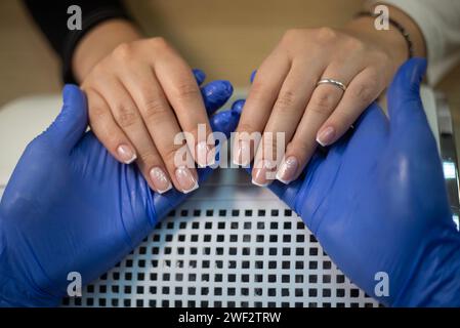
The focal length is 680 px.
Operator: Please report the distance between the lens and the silver ring. Use millimeters. No need to be exact.
Robot: about 473 mm
Operator: Work out how far the silver ring located at x=333, y=83 is from the black bracelet located at x=396, y=27. Use millimeters. No need to be exact.
Robot: about 104 mm
Operator: what's the gap in depth from the spot at x=350, y=160 to the black bracelet located at x=396, y=27
Use millimeters. No need to be exact.
Robot: about 87 mm
Operator: Distance between the spot at x=272, y=146 and the spot at x=429, y=156 please
Use millimeters. No need to be exact.
Robot: about 101 mm
Operator: From this vantage point, how far off is the spot at x=429, y=156, in millimeters? No need to be exact.
Robot: about 427 mm
Operator: Work out how far the spot at x=68, y=178 is from the camera's viewpoint. Use millimeters. No need to be exact.
Robot: about 458 mm
